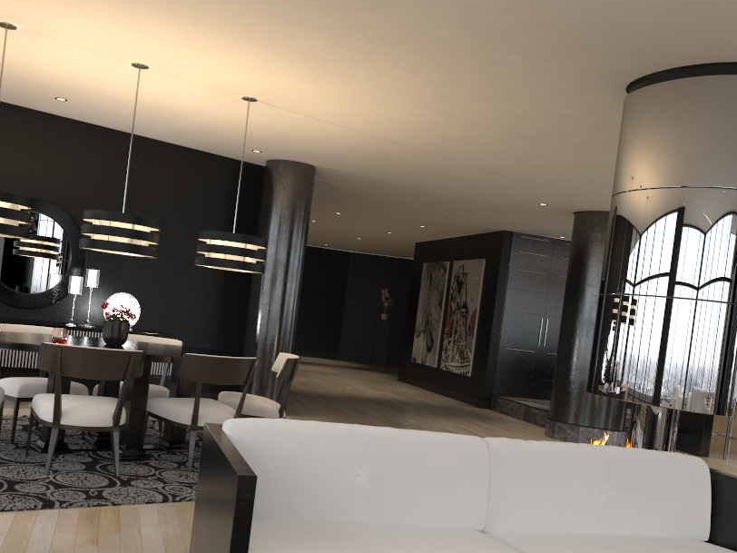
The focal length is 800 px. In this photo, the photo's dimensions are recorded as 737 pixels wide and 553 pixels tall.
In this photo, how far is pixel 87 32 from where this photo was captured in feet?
16.6

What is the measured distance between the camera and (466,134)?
21.7ft

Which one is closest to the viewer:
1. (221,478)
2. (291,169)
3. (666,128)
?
(221,478)

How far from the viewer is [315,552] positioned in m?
2.20

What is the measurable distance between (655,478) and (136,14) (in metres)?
3.67

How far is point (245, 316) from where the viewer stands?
906 centimetres

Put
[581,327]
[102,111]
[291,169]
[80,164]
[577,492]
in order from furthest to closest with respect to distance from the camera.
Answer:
[581,327] → [291,169] → [80,164] → [102,111] → [577,492]

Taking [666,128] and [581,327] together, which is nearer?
[666,128]

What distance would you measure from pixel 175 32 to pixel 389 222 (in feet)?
27.3

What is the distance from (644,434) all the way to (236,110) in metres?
4.07

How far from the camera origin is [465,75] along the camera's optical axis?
508 cm

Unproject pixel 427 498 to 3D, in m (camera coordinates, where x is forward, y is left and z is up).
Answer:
(2.76, -0.20, -0.78)

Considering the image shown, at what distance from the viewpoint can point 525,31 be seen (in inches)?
167

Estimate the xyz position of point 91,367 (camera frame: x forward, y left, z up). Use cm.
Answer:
(471, 166, -54)

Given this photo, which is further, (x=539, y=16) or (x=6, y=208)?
(x=6, y=208)

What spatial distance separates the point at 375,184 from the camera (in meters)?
9.56

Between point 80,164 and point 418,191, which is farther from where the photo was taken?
point 418,191

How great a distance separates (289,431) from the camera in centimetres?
267

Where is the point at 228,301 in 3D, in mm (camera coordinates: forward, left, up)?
(8913, 1571, -285)

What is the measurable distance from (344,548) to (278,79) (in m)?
4.01

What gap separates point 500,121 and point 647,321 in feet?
7.24

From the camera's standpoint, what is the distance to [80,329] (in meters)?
7.24

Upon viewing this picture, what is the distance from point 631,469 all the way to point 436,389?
430 inches
